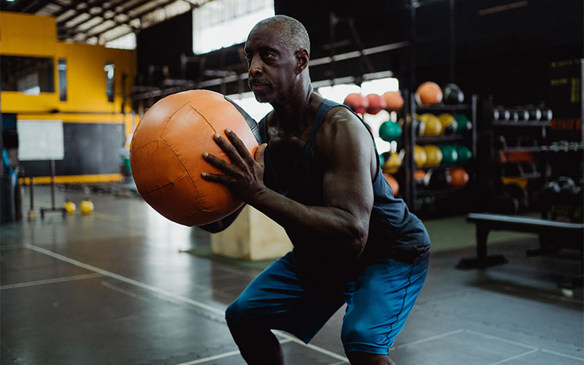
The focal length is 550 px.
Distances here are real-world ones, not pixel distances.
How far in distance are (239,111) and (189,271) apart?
3402 millimetres

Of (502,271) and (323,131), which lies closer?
(323,131)

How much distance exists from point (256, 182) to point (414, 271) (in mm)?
602

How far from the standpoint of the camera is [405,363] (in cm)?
261

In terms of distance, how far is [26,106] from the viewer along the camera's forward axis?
17547 mm

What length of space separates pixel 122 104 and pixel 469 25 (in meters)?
12.7

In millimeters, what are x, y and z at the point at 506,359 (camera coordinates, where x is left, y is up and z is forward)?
(-1038, -858, 2656)

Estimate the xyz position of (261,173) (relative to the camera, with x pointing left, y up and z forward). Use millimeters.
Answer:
(74, 22, 1337)

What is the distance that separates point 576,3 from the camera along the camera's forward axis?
8.28 metres

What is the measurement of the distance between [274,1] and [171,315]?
1165 cm

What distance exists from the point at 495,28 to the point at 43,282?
27.0ft

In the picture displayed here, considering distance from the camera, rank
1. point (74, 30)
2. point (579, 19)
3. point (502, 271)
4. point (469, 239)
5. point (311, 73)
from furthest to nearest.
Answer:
point (74, 30) > point (311, 73) > point (579, 19) > point (469, 239) > point (502, 271)

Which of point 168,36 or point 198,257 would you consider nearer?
point 198,257

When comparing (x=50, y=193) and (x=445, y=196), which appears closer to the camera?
(x=445, y=196)

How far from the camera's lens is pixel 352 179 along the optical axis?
137cm

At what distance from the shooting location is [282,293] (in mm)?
1694

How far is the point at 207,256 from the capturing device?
543 centimetres

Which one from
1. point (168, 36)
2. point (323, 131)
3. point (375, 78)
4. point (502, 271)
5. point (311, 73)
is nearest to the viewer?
point (323, 131)

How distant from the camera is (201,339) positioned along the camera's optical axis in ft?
9.77

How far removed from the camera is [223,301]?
374 centimetres

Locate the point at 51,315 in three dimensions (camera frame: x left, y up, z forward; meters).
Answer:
(1.50, -0.83, 3.43)

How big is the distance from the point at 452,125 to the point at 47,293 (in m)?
6.06

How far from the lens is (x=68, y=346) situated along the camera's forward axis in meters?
2.87
